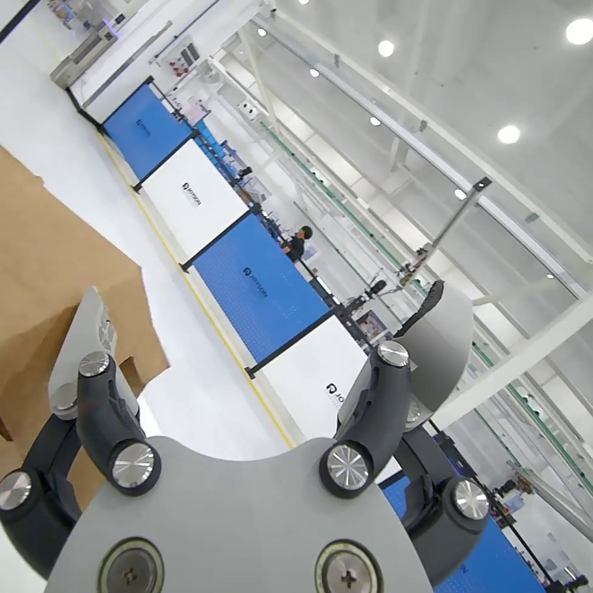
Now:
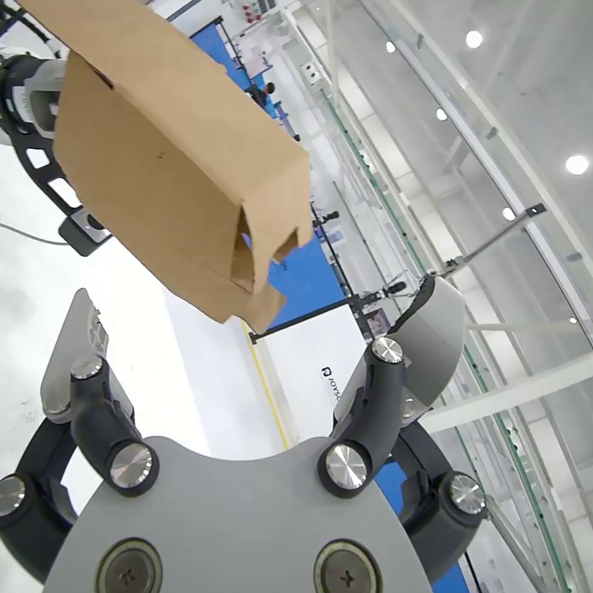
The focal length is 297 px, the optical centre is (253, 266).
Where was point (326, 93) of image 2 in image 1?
[266, 125]
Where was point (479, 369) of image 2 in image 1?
[479, 346]
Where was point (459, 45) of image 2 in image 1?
[374, 56]
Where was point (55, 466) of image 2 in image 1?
on the gripper
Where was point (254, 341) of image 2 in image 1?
[252, 375]
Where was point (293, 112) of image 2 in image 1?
[240, 148]
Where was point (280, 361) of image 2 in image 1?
[281, 388]
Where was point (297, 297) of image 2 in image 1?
[284, 322]
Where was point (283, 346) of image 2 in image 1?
[281, 372]
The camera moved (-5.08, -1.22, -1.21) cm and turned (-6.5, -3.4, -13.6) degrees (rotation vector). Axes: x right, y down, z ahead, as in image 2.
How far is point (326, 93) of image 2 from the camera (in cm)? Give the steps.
In image 1: (266, 125)
Lens distortion: small
Corrected for the turn = (266, 125) rotated by (6.5, 3.4, 13.6) degrees = (324, 90)
Disparity in y = 90 − 93 = -3 px, too small to triangulate
Depth ≈ 498.9 cm
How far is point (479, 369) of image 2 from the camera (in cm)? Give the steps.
In image 1: (479, 346)
Lens distortion: too large to triangulate
Depth ≈ 406.0 cm
